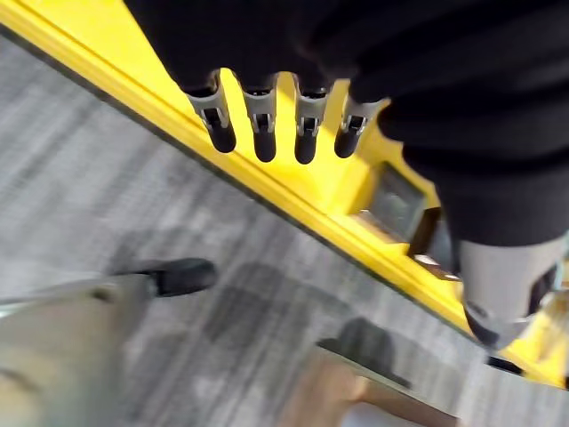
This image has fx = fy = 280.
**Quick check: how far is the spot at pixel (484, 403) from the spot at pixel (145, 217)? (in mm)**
1038

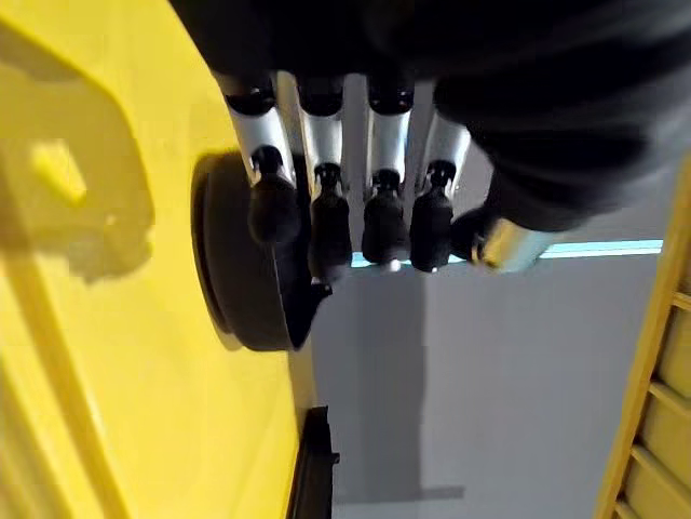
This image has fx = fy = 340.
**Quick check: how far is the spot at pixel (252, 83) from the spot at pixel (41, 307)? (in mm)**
101

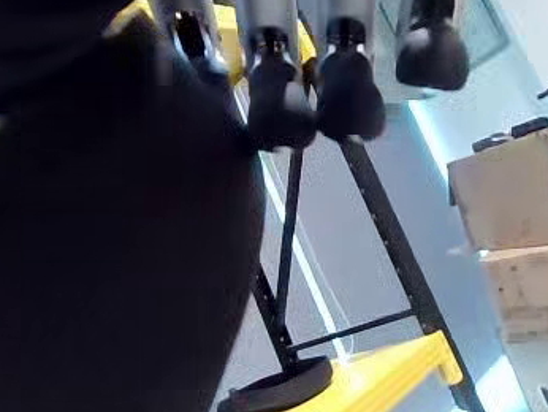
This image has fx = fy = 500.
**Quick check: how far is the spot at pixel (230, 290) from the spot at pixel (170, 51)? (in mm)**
62

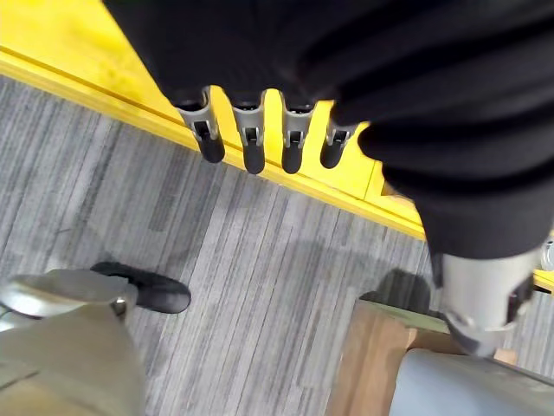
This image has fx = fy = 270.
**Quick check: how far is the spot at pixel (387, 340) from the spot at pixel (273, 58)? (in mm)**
766

